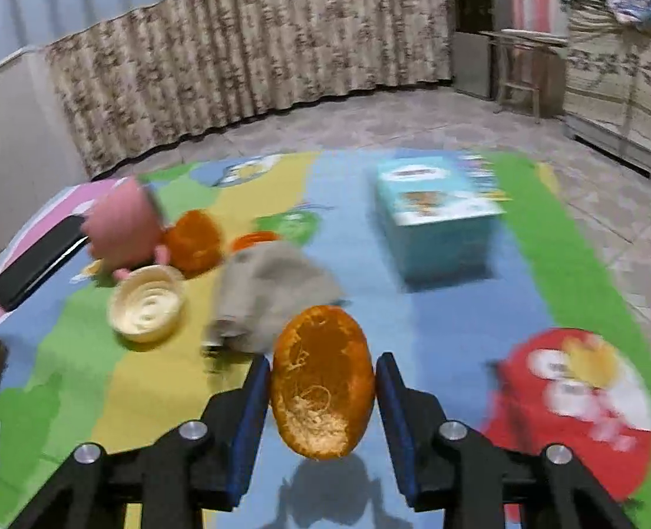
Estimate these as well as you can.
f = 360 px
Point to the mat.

(438, 323)

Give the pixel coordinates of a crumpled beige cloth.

(273, 293)

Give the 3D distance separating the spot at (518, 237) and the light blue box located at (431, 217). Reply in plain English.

Straight-line distance, the spot at (518, 237) to the light blue box located at (431, 217): 10.3 centimetres.

